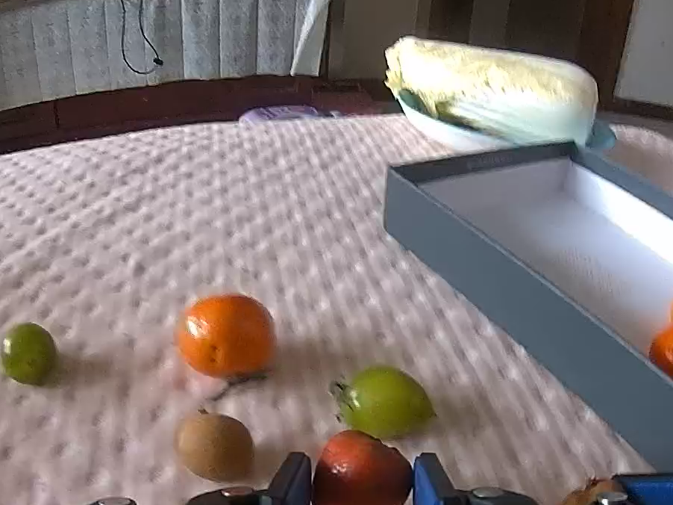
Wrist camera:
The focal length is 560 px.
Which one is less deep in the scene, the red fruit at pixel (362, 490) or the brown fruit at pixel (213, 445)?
It's the red fruit.
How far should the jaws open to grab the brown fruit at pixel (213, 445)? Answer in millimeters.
Looks like 30 millimeters.
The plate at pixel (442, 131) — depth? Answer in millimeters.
Roughly 417 millimeters from the viewpoint.
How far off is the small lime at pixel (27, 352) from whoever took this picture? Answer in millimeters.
209 millimeters from the camera.
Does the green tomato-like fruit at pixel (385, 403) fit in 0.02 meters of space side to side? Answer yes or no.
No.
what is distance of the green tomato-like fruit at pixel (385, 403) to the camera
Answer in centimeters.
Approximately 20.4 centimeters.
